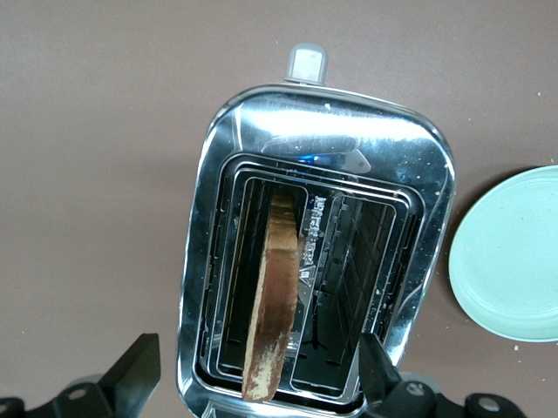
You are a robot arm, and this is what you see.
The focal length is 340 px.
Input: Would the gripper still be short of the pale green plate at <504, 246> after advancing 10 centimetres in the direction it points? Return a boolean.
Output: True
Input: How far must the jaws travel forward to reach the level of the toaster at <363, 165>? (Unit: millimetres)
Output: Around 30 millimetres
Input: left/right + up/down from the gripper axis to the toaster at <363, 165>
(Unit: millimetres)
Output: 55 millimetres to the right, 86 millimetres up
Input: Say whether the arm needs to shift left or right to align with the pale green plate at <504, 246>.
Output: Right
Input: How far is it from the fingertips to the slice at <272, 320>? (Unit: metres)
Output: Around 0.01 metres
